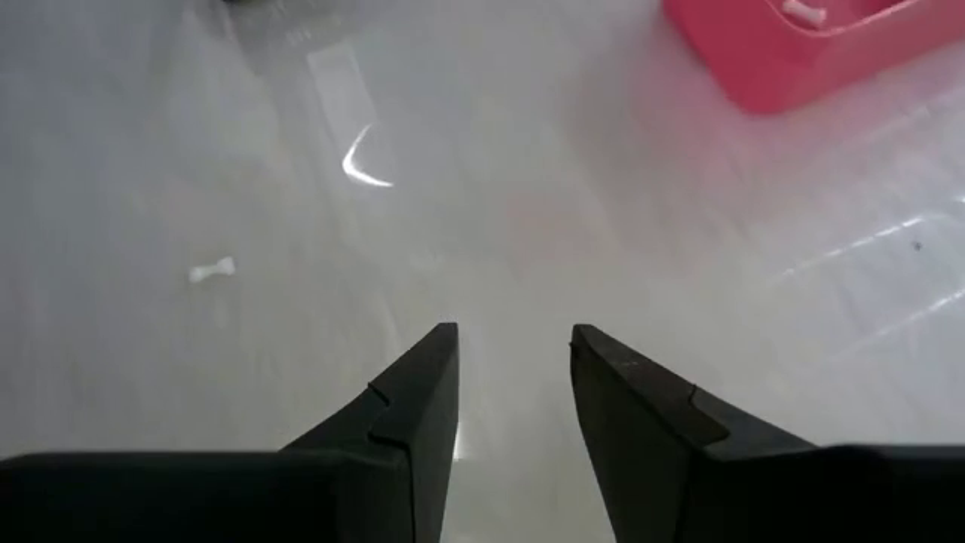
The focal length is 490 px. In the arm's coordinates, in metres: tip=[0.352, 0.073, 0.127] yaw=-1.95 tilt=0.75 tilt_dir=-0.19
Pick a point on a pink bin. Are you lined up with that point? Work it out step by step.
Pink bin: pixel (781, 61)
Where the gripper would land if lowered vertically: (550, 411)
Error right in the image: about 0.118 m
Error up in the image: about 0.156 m
Image right, in the arm's axes = (cos(yaw), sin(yaw)) = (cos(-1.95), sin(-1.95)) = (-0.370, -0.929)
Image up, in the arm's axes = (-sin(yaw), cos(yaw)) = (0.929, -0.370)
Move = error right * image right + error up * image up = 0.118 * (-0.370, -0.929) + 0.156 * (0.929, -0.370) = (0.101, -0.167) m
New position = tip + move = (0.352, 0.073) + (0.101, -0.167) = (0.453, -0.094) m
Distance to move = sqrt(0.101^2 + (-0.167)^2) = 0.195 m
Lined up (within 0.02 m)? 0.195 >= 0.02, so no
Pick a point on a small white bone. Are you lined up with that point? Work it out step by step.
Small white bone: pixel (222, 269)
Where the gripper would land if lowered vertically: (550, 411)
Error right in the image: about -0.181 m
Error up in the image: about 0.079 m
Image right, in the arm's axes = (cos(yaw), sin(yaw)) = (cos(-1.95), sin(-1.95)) = (-0.370, -0.929)
Image up, in the arm's axes = (-sin(yaw), cos(yaw)) = (0.929, -0.370)
Move = error right * image right + error up * image up = -0.181 * (-0.370, -0.929) + 0.079 * (0.929, -0.370) = (0.140, 0.139) m
New position = tip + move = (0.352, 0.073) + (0.140, 0.139) = (0.492, 0.212) m
Distance to move = sqrt(0.140^2 + 0.139^2) = 0.197 m
Lined up (within 0.02 m)? 0.197 >= 0.02, so no
